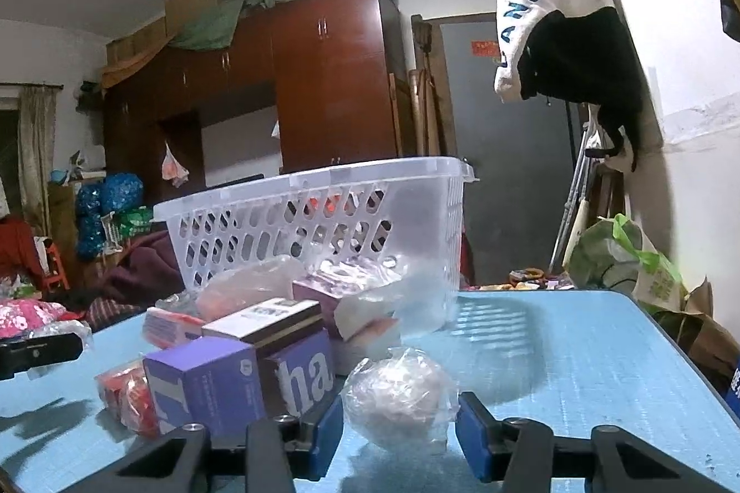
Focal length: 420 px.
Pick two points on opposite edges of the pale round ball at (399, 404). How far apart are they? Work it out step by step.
Physical size ≈ 3.5 cm
Endpoints: (386, 449), (416, 348)
Size in pixels = √((416 − 386)² + (449 − 348)²) = 105 px
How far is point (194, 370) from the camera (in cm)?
14.3
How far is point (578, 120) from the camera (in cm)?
237.2
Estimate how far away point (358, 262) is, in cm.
28.7
